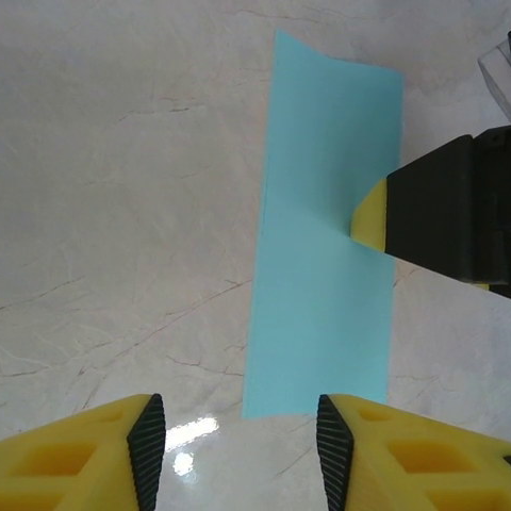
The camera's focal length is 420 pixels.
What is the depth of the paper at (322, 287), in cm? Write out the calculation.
True size ≈ 19.6 cm
Opposite edges: (313, 412), (341, 61)
Size in pixels = √((341 − 313)² + (412 − 61)²) = 352 px
Depth = focal length × true size ÷ size in pixels = 420 × 19.6 ÷ 352 = 23.4 cm
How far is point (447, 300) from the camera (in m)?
0.311
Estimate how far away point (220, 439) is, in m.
0.187
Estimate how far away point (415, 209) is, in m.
0.183
